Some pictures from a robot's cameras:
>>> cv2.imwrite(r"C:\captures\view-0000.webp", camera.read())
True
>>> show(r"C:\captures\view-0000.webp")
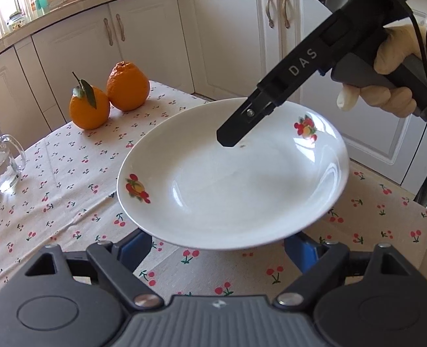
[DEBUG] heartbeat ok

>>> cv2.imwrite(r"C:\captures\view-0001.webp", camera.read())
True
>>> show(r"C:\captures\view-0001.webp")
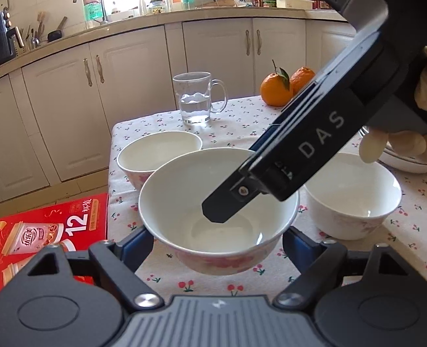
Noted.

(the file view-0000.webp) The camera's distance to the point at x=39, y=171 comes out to 33.3 cm.
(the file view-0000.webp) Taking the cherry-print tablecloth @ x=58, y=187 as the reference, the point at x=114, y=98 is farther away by 10.0 cm.
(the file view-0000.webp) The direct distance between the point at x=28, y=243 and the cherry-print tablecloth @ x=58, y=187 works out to 9.7 cm.
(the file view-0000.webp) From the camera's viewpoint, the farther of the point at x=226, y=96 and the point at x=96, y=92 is the point at x=226, y=96.
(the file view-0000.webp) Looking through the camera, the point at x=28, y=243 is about 22.9 cm away.
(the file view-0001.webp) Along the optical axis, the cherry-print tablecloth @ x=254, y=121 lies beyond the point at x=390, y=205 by 28.8 cm.
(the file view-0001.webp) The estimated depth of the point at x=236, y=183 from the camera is 12.1 cm.
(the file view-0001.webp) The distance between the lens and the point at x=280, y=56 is 126.3 cm.
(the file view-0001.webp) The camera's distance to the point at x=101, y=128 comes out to 114.2 cm.
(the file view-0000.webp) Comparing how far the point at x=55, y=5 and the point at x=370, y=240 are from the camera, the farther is the point at x=55, y=5.
